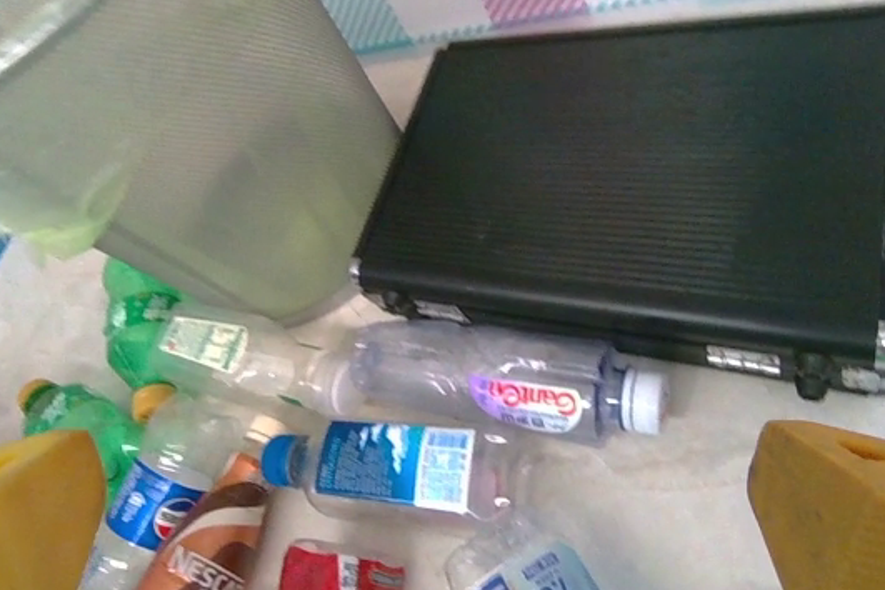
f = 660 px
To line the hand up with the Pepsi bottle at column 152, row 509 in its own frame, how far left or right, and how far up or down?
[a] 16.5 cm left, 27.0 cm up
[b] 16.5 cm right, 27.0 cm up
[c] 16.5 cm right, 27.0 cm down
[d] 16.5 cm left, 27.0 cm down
d
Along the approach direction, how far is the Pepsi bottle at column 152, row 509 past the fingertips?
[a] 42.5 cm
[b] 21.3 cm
b
